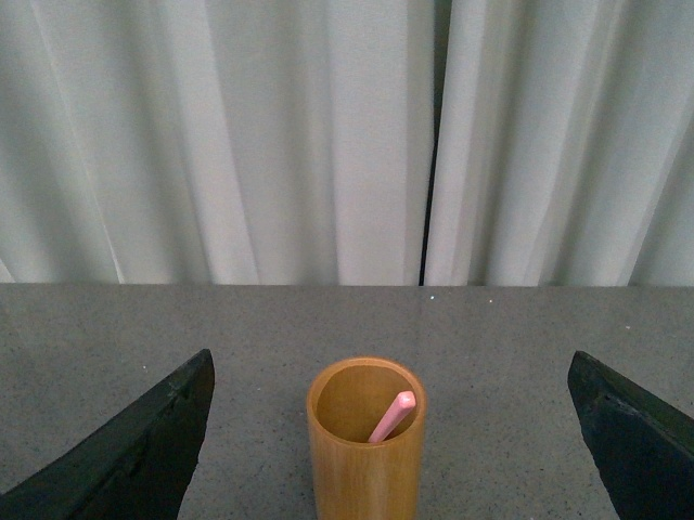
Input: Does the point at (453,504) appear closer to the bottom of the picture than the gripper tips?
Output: Yes.
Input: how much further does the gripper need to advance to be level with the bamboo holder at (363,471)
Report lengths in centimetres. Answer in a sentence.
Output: Counting only the direction the gripper points, the bamboo holder at (363,471) is ahead of the jaw tips by 8.9 cm.
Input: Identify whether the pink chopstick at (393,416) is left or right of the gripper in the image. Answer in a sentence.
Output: Compared with the jaws, the pink chopstick at (393,416) is off to the right.
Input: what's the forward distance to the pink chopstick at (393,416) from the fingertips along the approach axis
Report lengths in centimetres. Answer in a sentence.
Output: Along where the gripper points, the separation between its tips and the pink chopstick at (393,416) is 6.8 cm.
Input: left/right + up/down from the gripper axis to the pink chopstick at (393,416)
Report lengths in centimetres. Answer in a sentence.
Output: In the end effector's frame, pointing the fingers straight at the pink chopstick at (393,416) calls for a shift of 1.4 cm right and 9.7 cm down.
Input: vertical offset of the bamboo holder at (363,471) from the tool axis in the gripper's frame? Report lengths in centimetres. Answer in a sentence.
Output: For the arm to point straight at the bamboo holder at (363,471), its up/down shift in the gripper's own frame is 17.1 cm down.
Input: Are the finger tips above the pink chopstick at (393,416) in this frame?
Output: Yes.
